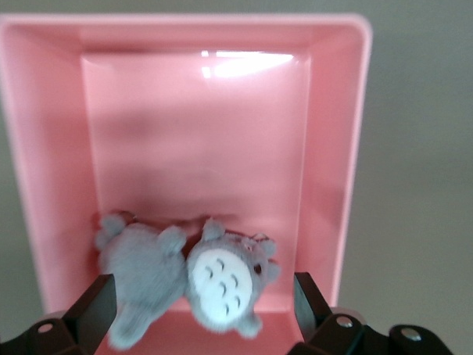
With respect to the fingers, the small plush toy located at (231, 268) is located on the right.
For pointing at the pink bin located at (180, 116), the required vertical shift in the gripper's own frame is up.
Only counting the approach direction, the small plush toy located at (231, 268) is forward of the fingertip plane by 11.3 cm.
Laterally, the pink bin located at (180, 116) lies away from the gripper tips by 3.1 cm to the left.
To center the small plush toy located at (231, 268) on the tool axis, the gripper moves 1.8 cm to the right and 4.7 cm down.
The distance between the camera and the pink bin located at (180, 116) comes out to 29.8 cm.
